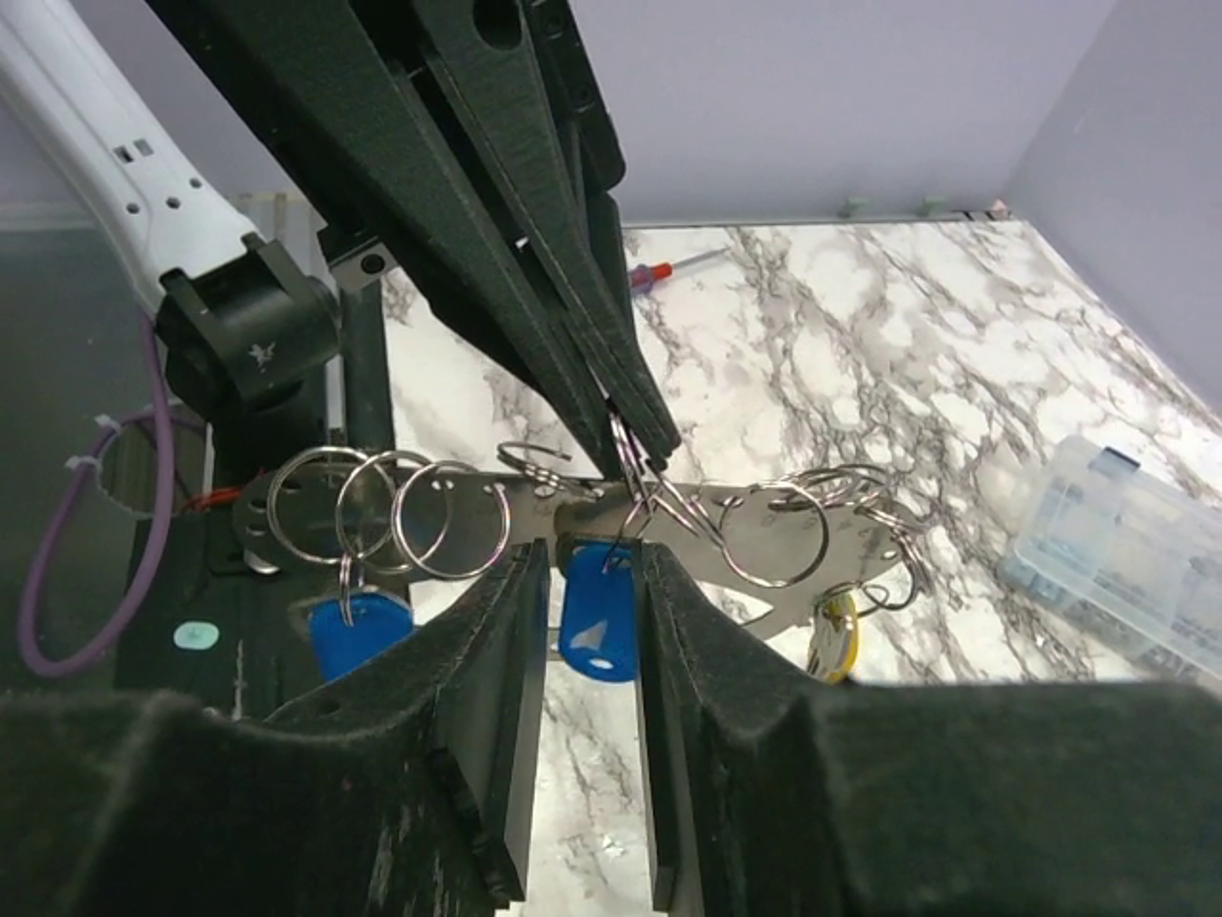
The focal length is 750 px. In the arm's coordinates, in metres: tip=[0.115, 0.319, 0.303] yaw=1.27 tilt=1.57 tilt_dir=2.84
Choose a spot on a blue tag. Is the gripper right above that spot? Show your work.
Blue tag: at (596, 648)
Going straight down, the gripper lands at: (587, 562)
Error right in the image ≈ 0.003 m
Error up in the image ≈ -0.013 m
Image right, in the arm's axes = (cos(yaw), sin(yaw)) = (cos(1.27), sin(1.27)) = (0.296, 0.955)
Image up, in the arm's axes = (-sin(yaw), cos(yaw)) = (-0.955, 0.296)
Move = error right · image right + error up · image up = 0.003 · (0.296, 0.955) + (-0.013) · (-0.955, 0.296) = (0.013, -0.001) m
Target = tip + move = (0.115, 0.319) + (0.013, -0.001) = (0.128, 0.318) m
Distance to move = √(0.013² + (-0.001)²) = 0.013 m
Lined up (within 0.02 m)? 0.013 < 0.02, so yes
